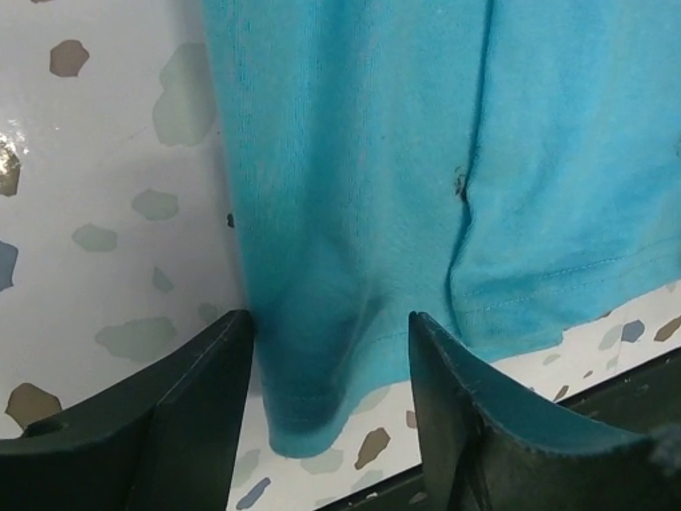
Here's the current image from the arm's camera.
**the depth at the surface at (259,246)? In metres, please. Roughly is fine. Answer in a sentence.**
The surface at (259,246) has a depth from the camera of 0.14 m.

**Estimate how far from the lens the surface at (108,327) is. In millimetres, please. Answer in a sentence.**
The distance between the lens and the surface at (108,327) is 139 mm.

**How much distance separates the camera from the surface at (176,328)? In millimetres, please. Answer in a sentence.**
The surface at (176,328) is at a depth of 147 mm.

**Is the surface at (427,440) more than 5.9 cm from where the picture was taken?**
yes

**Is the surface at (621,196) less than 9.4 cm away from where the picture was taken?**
no

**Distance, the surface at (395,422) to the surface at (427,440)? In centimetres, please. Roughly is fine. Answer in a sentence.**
The distance from the surface at (395,422) to the surface at (427,440) is 9 cm.

